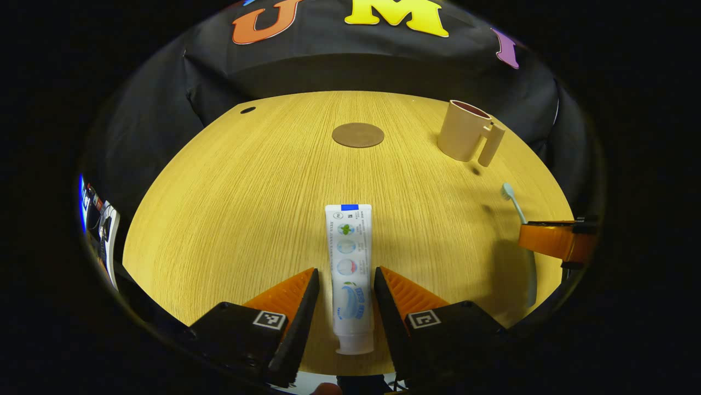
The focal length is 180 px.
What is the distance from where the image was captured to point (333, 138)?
0.27 m

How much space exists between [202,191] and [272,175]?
0.416 ft

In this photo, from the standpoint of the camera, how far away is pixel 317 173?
0.22m

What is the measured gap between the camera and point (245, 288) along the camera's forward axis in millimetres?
130

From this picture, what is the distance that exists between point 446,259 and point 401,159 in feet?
0.54

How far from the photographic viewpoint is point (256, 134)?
291mm

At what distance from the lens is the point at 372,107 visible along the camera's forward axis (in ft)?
1.17

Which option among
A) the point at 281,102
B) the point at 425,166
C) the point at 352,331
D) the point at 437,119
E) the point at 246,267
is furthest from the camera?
the point at 281,102

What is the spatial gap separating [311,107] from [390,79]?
299 mm

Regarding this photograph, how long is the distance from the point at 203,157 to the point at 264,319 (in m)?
0.37

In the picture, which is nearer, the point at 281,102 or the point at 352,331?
the point at 352,331

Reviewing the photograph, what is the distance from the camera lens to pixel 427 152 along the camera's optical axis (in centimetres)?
25.1

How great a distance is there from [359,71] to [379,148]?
1.328ft

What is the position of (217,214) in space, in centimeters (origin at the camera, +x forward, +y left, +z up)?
(17.8, 16.9, -1.6)

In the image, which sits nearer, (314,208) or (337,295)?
(337,295)

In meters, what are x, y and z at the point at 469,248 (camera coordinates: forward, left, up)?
(0.154, -0.130, -0.055)

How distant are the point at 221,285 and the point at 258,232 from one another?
82 millimetres

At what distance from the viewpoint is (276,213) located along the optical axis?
18.3 centimetres

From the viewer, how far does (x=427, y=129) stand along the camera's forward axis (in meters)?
0.30

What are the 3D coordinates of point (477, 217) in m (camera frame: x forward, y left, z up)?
(0.177, -0.161, -0.019)

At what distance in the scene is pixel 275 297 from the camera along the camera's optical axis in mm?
92

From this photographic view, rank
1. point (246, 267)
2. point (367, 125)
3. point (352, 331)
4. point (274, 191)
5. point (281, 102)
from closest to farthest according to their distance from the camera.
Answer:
point (352, 331) → point (246, 267) → point (274, 191) → point (367, 125) → point (281, 102)

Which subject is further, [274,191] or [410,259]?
[274,191]
